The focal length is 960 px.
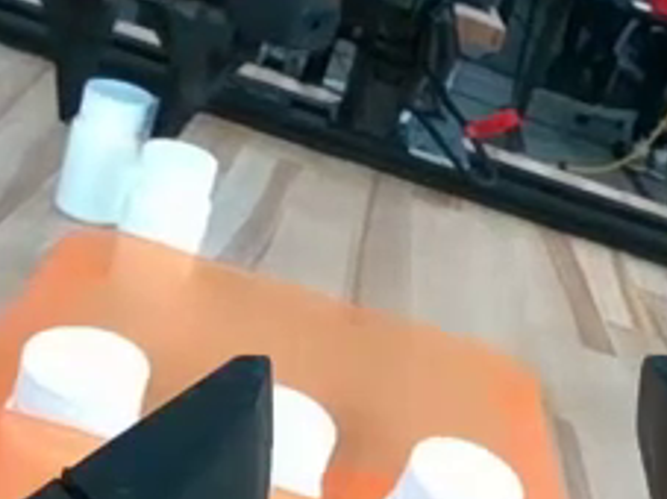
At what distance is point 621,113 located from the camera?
4.270m

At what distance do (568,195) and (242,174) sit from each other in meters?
0.289

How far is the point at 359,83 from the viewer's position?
74.9cm

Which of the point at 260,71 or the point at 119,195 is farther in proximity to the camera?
the point at 260,71

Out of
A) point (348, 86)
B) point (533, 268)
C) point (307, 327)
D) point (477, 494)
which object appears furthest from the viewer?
point (348, 86)

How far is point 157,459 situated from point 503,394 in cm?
30.9

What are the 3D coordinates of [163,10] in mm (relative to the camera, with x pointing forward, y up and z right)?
(474, 117, -83)

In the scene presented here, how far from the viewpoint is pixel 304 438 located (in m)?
0.286

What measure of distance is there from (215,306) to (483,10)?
17.06 inches

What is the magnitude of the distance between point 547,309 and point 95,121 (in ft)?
0.992

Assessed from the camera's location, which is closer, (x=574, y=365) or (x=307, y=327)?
(x=307, y=327)

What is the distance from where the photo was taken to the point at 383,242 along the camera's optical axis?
63.2 cm

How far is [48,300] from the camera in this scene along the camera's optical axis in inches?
13.21

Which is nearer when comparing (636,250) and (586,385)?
(586,385)

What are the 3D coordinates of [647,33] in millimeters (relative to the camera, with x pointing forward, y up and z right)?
(4128, 950, 1384)

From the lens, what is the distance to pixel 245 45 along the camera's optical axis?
0.495m

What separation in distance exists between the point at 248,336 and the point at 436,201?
37.5cm

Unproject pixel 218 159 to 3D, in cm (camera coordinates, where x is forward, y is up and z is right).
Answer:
(67.4, 6.3, -7.9)

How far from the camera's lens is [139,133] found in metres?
0.512

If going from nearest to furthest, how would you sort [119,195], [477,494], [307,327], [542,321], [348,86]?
[477,494]
[307,327]
[119,195]
[542,321]
[348,86]

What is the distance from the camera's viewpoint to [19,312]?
31.6 centimetres

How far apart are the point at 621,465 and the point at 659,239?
13.67 inches

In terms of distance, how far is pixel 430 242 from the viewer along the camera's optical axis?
0.657 m
